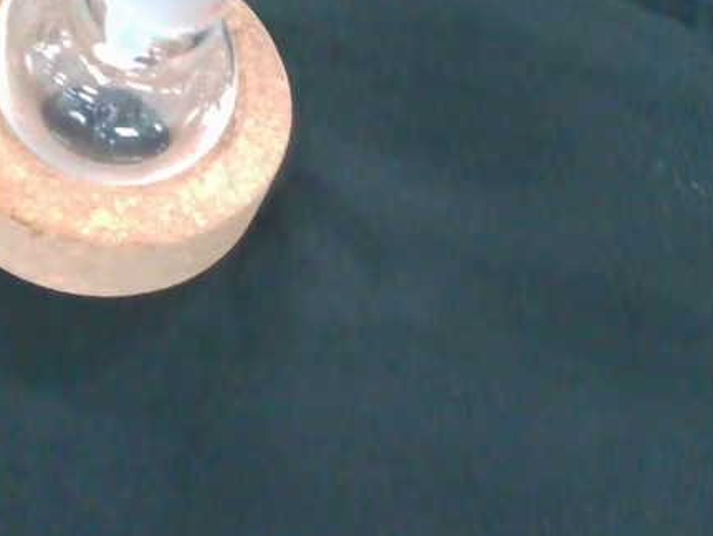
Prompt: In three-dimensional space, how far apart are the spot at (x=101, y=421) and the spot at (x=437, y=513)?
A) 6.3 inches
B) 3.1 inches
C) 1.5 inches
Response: B)

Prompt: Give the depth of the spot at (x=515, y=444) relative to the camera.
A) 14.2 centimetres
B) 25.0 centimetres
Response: B)

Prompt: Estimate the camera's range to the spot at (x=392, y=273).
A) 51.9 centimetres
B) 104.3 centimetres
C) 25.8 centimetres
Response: C)

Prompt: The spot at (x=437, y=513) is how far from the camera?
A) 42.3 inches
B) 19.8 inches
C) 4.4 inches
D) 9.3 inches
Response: D)

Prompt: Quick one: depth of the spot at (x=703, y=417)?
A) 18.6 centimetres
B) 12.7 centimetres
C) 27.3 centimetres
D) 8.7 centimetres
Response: C)

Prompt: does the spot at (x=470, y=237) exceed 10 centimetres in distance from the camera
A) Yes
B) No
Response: A)

